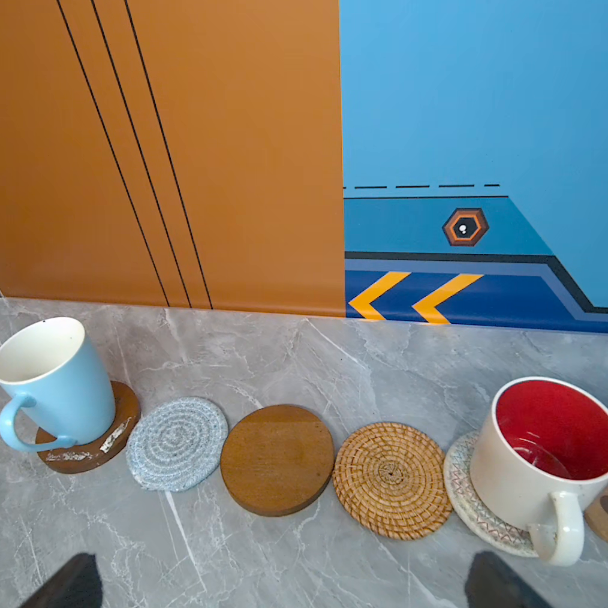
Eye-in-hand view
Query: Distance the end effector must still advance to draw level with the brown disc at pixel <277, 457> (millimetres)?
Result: 237 millimetres
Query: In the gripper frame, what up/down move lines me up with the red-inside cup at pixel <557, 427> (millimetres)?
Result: down: 119 millimetres
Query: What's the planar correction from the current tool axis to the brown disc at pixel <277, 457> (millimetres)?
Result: left: 8 millimetres / down: 178 millimetres
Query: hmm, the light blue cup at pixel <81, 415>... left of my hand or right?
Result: left
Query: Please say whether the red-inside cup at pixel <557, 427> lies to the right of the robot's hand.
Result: yes
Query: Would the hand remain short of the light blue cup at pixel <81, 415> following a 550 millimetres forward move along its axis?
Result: no
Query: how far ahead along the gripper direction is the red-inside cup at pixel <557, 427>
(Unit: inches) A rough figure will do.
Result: 8 inches
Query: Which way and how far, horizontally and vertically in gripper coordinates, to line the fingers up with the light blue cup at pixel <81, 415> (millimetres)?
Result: left: 194 millimetres / down: 145 millimetres
